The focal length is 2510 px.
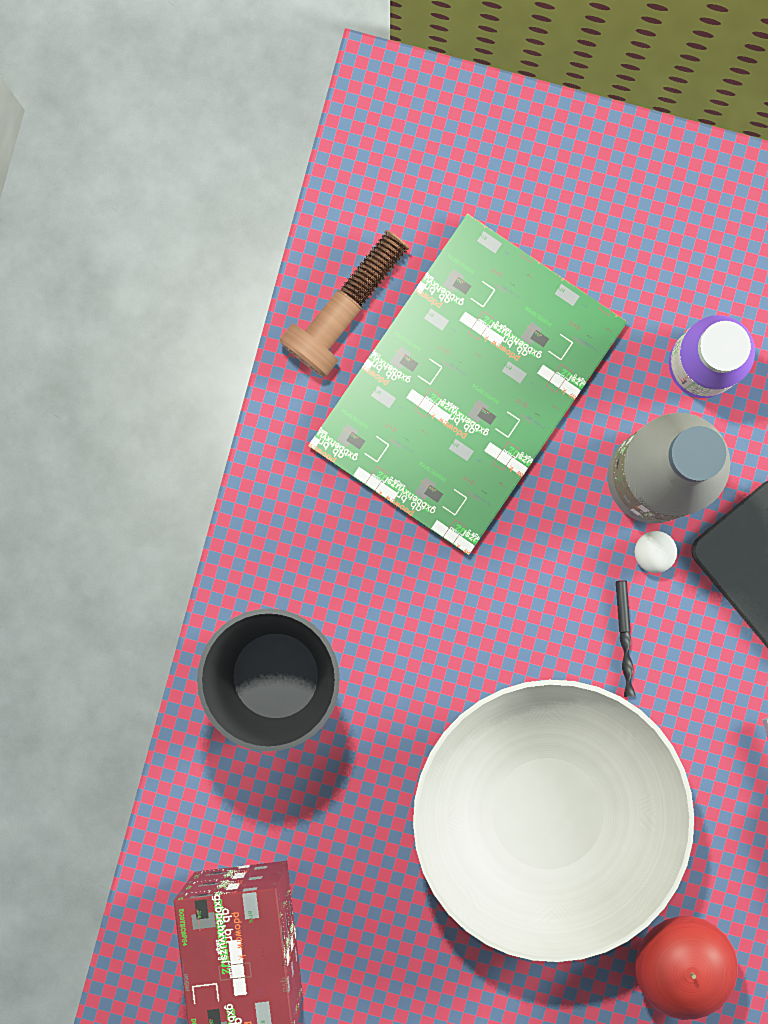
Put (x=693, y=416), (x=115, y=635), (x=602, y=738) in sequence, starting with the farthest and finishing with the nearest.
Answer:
(x=115, y=635) > (x=602, y=738) > (x=693, y=416)

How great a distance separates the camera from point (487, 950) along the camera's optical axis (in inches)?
62.80

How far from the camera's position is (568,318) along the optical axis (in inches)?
63.01

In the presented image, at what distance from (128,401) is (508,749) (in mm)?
852

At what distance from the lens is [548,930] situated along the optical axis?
5.137 ft

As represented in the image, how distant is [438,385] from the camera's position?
1.599m

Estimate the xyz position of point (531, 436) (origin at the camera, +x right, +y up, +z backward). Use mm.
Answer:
(94, 48, -1597)

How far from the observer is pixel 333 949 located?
1595 millimetres

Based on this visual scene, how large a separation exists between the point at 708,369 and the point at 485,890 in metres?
0.355

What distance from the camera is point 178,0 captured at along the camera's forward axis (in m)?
2.357

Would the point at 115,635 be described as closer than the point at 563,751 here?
No

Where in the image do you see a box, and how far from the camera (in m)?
(239, 946), 1.432 m

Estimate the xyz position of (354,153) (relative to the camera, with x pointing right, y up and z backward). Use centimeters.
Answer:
(-1.9, 23.1, -161.6)

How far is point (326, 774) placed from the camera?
1.600 metres

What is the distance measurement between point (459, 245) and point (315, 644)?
274 millimetres

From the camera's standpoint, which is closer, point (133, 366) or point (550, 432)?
point (550, 432)

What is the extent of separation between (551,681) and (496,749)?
0.238 ft

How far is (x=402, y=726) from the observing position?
1601mm
